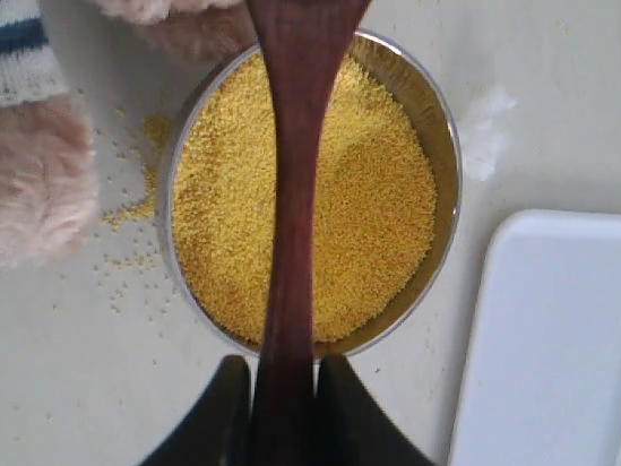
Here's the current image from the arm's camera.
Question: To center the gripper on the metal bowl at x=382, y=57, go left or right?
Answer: right

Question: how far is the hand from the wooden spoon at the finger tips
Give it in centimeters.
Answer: 7.4

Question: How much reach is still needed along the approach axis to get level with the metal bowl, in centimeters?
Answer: 14.5

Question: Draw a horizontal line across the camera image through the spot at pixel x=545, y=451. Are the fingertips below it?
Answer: no

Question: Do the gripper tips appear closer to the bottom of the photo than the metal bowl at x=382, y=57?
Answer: yes

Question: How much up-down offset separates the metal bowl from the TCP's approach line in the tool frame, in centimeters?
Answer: up: 6.5

